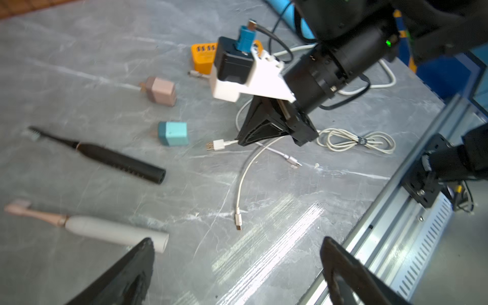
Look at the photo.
What is the remaining forward travel for the fingers to reach the teal USB charger block at pixel column 171, row 130? 0.196 m forward.
Exercise: find the lateral displacement from the fingertips to the teal USB charger block at pixel column 171, row 130. 0.108 m left, approximately.
